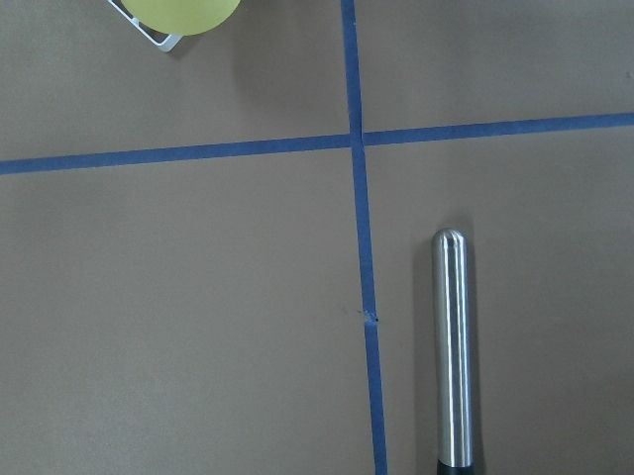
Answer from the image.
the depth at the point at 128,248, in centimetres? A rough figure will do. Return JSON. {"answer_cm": 35}
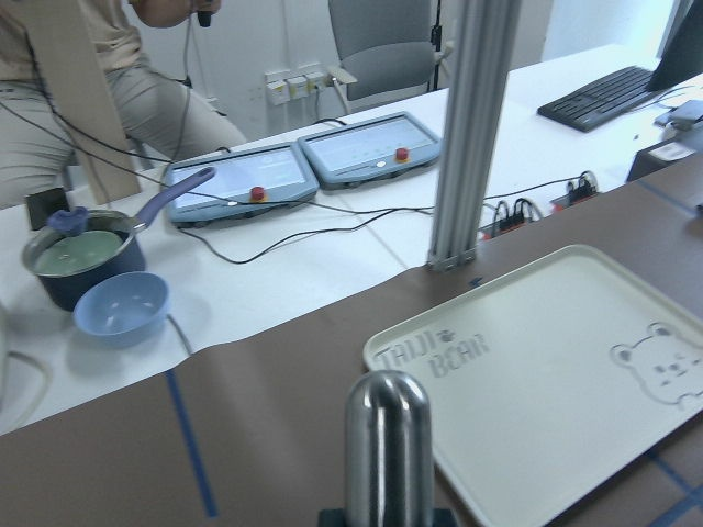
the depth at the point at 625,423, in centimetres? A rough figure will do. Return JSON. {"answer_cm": 53}
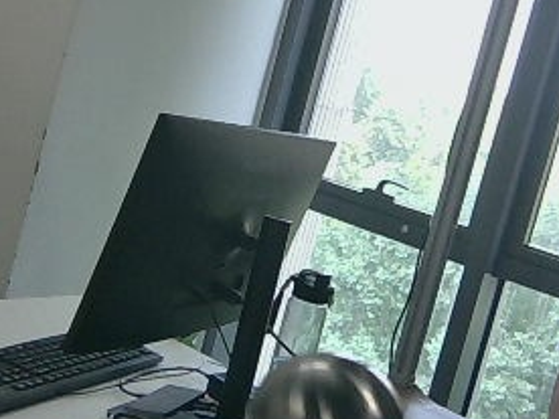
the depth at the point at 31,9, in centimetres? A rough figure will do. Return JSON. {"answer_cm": 247}
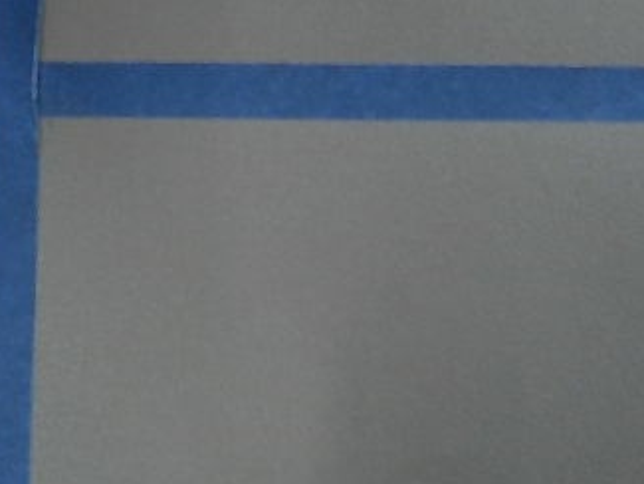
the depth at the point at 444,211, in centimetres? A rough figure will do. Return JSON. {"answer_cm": 16}
